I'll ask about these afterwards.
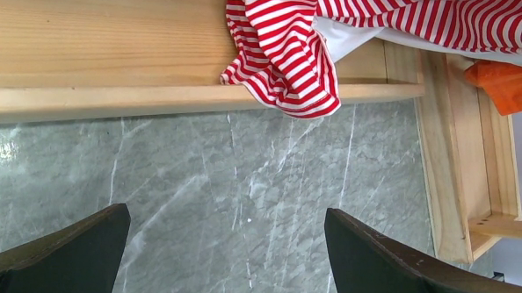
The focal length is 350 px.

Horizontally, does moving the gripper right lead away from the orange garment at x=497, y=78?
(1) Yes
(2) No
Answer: (2)
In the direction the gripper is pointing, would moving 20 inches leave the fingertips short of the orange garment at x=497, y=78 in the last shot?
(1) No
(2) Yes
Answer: (1)
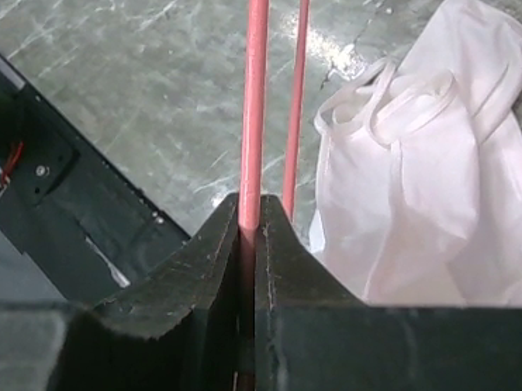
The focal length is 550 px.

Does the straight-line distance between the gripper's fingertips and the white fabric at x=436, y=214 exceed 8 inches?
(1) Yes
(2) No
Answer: (1)
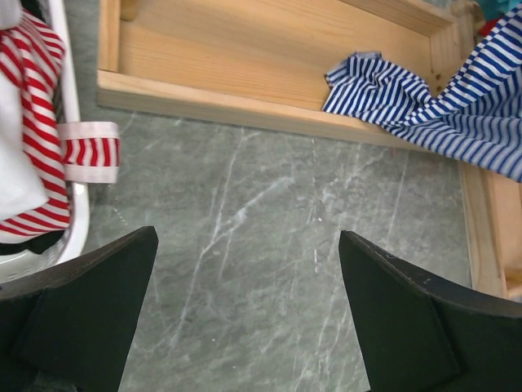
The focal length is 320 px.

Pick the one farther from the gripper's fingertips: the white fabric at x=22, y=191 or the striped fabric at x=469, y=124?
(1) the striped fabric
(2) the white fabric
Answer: (1)
